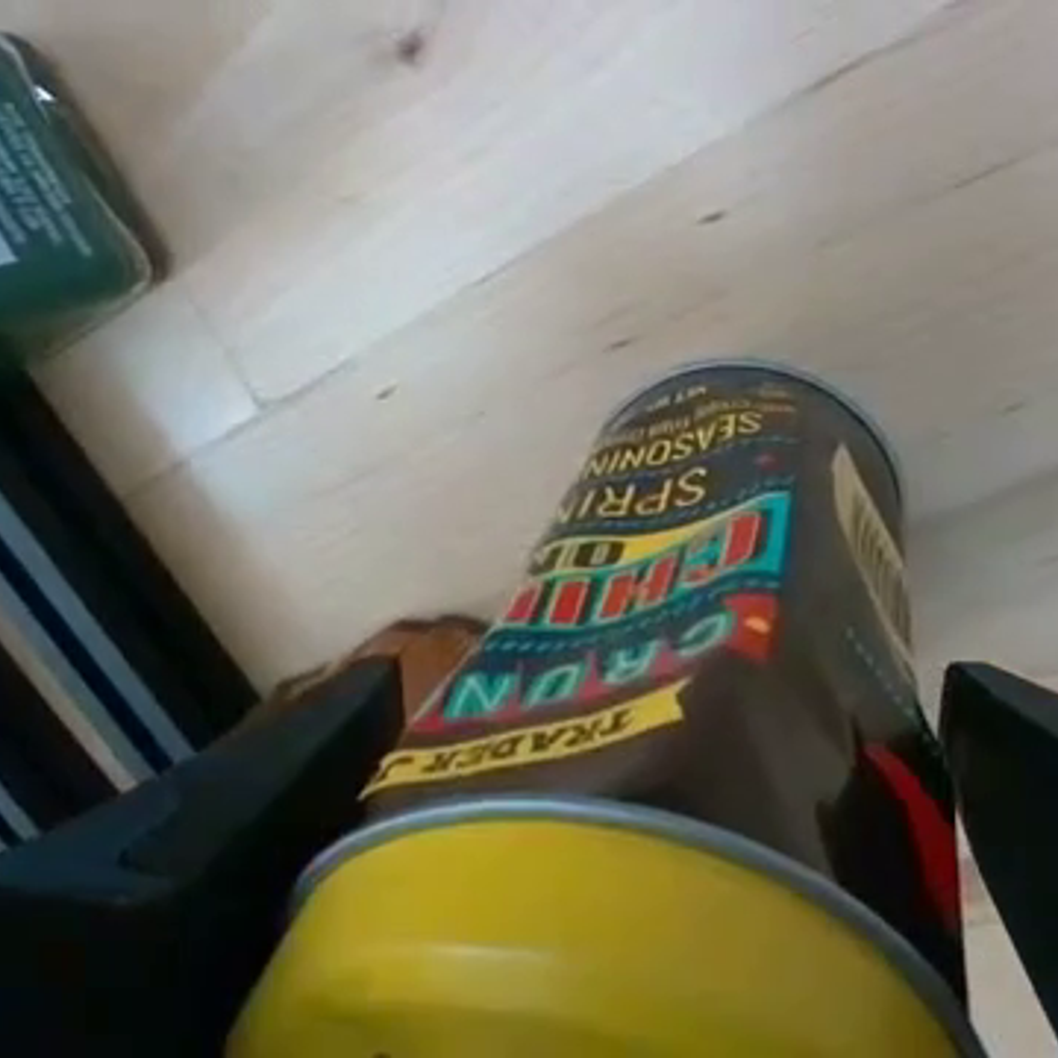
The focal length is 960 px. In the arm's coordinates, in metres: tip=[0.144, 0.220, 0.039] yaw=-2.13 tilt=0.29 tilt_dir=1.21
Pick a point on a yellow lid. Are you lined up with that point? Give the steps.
Yellow lid: pixel (601, 941)
Going straight down, the gripper lands at: (714, 545)
Error right in the image ≈ 0.008 m (measured parallel to the ground, though from here the point appears left of the landing spot)
Error up in the image ≈ 0.018 m (measured parallel to the ground, though from here the point appears below the landing spot)
Image right, in the arm's axes = (cos(yaw), sin(yaw)) = (cos(-2.13), sin(-2.13)) = (-0.531, -0.848)
Image up, in the arm's axes = (-sin(yaw), cos(yaw)) = (0.848, -0.531)
Move = error right * image right + error up * image up = 0.008 * (-0.531, -0.848) + 0.018 * (0.848, -0.531) = (0.011, -0.016) m
Target = tip + move = (0.144, 0.220) + (0.011, -0.016) = (0.155, 0.204) m
Distance to move = sqrt(0.011^2 + (-0.016)^2) = 0.019 m
Lined up (within 0.02 m)? 0.019 < 0.02, so yes
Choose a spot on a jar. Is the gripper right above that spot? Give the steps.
Jar: pixel (665, 706)
Going straight down, the gripper lands at: (714, 545)
Error right in the image ≈ 0.007 m (measured parallel to the ground, though from here the point appears left of the landing spot)
Error up in the image ≈ 0.022 m (measured parallel to the ground, though from here the point appears below the landing spot)
Image right, in the arm's axes = (cos(yaw), sin(yaw)) = (cos(-2.13), sin(-2.13)) = (-0.531, -0.848)
Image up, in the arm's axes = (-sin(yaw), cos(yaw)) = (0.848, -0.531)
Move = error right * image right + error up * image up = 0.007 * (-0.531, -0.848) + 0.022 * (0.848, -0.531) = (0.015, -0.018) m
Target = tip + move = (0.144, 0.220) + (0.015, -0.018) = (0.159, 0.202) m
Distance to move = sqrt(0.015^2 + (-0.018)^2) = 0.023 m
Lined up (within 0.02 m)? 0.023 >= 0.02, so no
